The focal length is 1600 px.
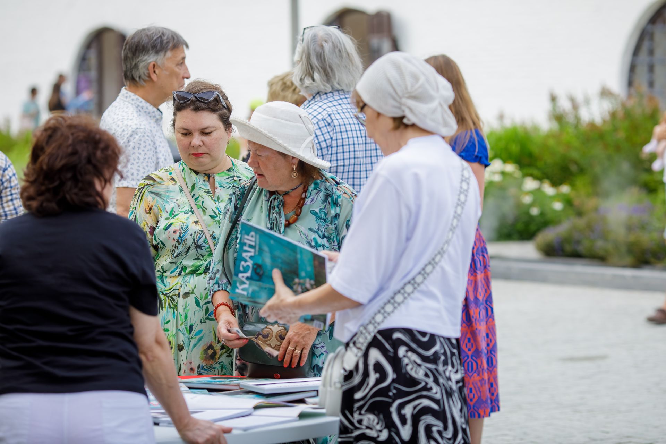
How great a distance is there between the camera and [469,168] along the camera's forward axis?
4453mm

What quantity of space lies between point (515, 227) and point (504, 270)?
440cm

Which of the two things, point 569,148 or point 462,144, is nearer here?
point 462,144

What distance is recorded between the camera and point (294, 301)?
13.9 feet

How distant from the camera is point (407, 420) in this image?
420 centimetres

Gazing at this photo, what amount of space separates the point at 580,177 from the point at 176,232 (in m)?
18.4

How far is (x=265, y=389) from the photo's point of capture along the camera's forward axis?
4794 mm

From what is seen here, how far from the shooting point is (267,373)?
17.9 feet

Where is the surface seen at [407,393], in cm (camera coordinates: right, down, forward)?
(19, 45, 420)

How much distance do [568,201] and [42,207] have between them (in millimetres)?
20687

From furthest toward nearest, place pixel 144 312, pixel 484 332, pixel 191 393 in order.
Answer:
pixel 484 332
pixel 191 393
pixel 144 312

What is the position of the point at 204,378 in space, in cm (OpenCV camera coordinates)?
(-43, 52, 533)

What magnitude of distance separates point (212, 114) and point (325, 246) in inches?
39.2

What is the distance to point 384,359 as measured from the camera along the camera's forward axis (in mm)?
4225

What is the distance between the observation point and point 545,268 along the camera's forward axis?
19722mm

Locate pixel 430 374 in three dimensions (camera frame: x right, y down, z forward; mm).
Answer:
(257, 400, 4214)

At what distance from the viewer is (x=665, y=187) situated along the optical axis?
21.6 meters

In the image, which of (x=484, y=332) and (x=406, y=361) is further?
(x=484, y=332)

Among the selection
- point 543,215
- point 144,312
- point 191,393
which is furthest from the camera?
point 543,215

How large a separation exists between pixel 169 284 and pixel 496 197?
61.3 ft

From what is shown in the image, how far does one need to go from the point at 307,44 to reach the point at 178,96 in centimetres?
159

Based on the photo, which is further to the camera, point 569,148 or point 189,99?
point 569,148

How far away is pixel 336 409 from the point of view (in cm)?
430
